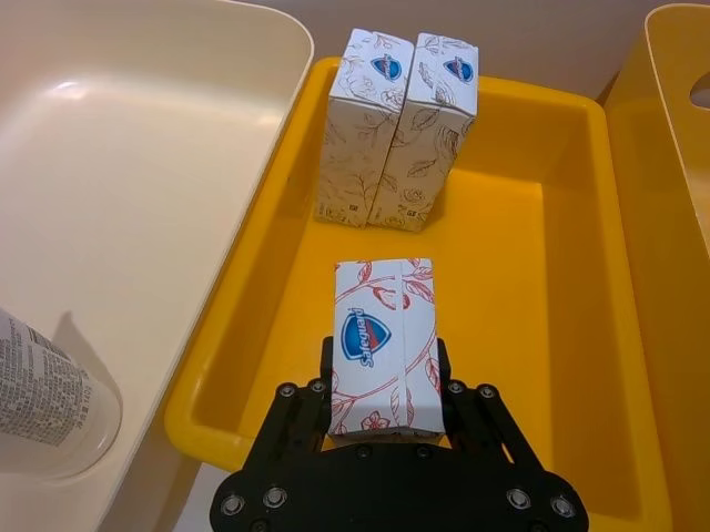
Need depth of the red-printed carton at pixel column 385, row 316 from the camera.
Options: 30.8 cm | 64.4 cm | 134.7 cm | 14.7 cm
14.7 cm
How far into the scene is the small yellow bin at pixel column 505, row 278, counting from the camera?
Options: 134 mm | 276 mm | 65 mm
276 mm
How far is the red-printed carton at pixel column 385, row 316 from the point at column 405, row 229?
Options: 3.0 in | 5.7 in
5.7 in
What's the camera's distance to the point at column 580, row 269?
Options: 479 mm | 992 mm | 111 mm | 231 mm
231 mm
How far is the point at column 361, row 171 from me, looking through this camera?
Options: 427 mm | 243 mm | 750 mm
243 mm
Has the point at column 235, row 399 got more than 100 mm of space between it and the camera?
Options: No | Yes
Yes
